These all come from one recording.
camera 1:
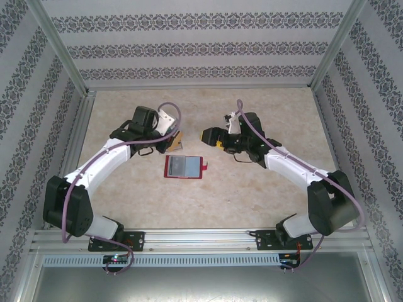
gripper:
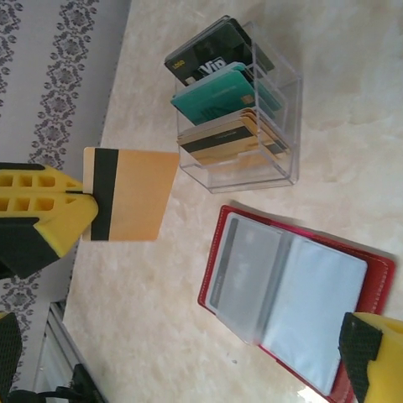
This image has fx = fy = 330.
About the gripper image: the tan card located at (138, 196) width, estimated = 48 mm
